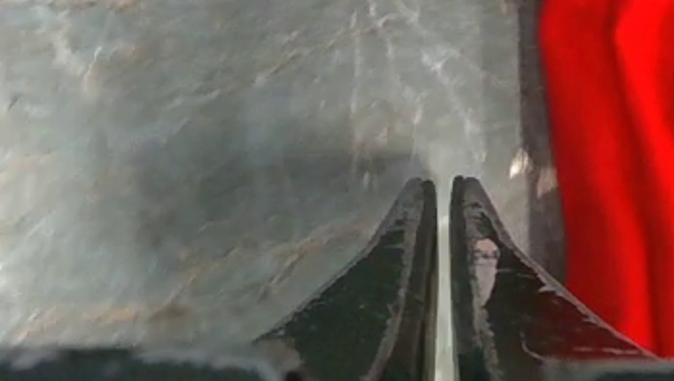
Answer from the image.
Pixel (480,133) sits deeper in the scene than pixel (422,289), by 63 mm.
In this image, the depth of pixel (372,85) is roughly 156 mm.
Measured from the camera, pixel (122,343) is 153 mm away.
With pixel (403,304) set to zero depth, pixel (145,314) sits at 62 mm.
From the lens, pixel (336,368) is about 74 mm away.
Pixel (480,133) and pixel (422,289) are 69 mm apart.
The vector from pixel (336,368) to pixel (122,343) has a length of 88 mm.
